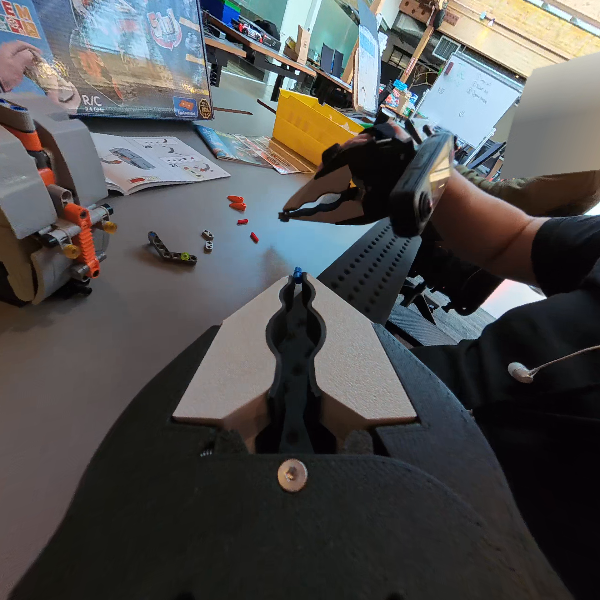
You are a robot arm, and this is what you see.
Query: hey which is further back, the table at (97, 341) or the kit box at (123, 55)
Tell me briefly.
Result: The kit box is deeper.
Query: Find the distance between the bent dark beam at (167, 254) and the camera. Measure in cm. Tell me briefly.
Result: Depth: 24.8 centimetres.
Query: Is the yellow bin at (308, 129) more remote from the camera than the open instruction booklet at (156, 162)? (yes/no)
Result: yes
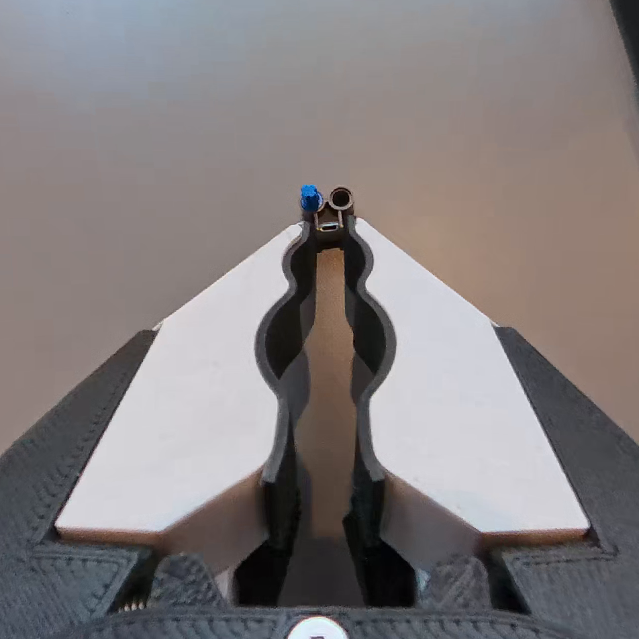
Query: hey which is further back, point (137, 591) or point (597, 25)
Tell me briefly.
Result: Point (597, 25) is deeper.
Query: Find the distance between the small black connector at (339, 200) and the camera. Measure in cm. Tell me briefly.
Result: Depth: 15.3 centimetres.
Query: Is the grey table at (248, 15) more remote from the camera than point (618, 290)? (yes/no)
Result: yes
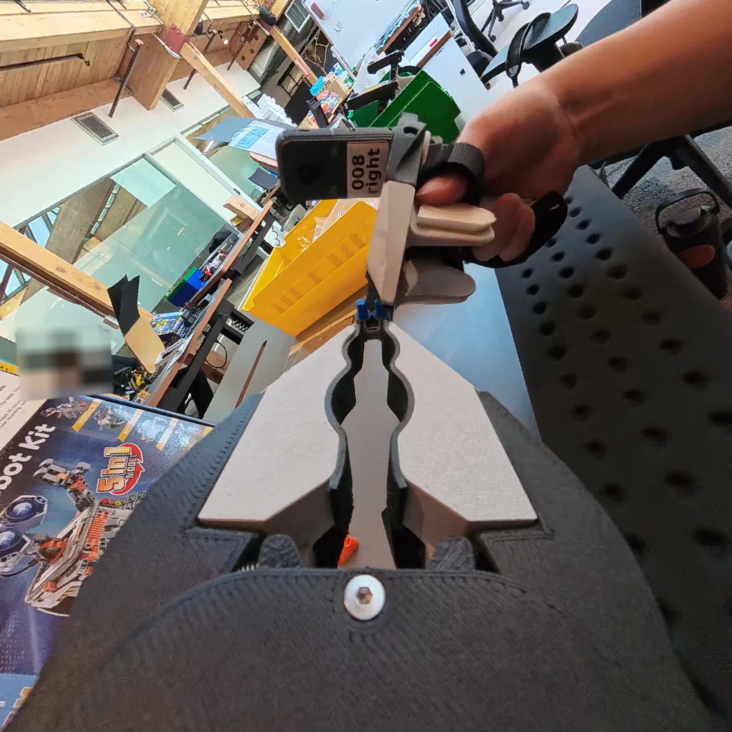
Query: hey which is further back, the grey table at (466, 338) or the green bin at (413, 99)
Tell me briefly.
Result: The green bin is deeper.
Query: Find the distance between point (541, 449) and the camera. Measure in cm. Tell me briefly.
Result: Depth: 7.7 centimetres.
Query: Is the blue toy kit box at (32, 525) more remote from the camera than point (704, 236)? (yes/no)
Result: no
